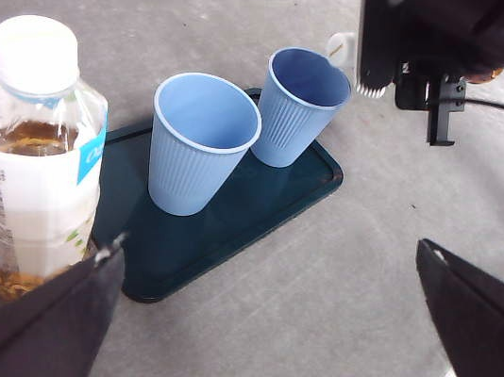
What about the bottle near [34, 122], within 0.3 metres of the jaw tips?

Yes

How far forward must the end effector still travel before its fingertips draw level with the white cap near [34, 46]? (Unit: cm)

The white cap near [34, 46]: 7.1 centimetres.

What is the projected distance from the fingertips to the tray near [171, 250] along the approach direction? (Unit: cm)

Roughly 20.7 centimetres.

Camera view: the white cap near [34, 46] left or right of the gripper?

Left, no doubt.

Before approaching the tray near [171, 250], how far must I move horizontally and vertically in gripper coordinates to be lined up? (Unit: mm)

In the tool frame, pointing the fingers straight at the tray near [171, 250] calls for a shift of 86 millimetres to the left and 136 millimetres down.

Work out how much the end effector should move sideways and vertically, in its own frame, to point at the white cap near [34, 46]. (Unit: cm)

Move 9.6 centimetres to the left and 5.0 centimetres up.

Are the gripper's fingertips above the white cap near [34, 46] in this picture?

No.

